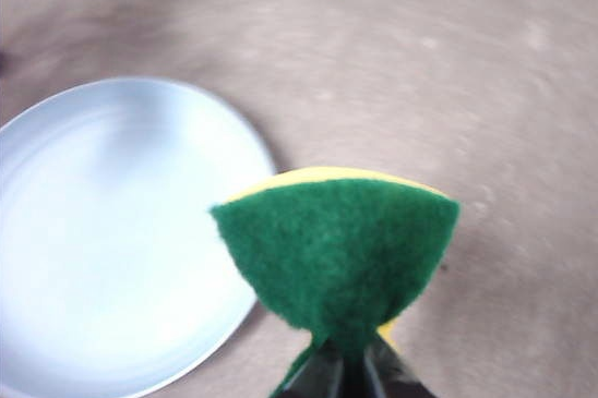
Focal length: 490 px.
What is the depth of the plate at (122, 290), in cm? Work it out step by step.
True size ~ 19.7 cm
Edges: (135, 77), (135, 397)
Size in the image = 397 - 77 = 320 px
Depth = focal length * true size / size in the image = 490 * 19.7 / 320 = 30.2 cm
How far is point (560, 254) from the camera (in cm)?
30.0
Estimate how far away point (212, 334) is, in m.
0.28
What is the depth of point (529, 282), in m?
0.29
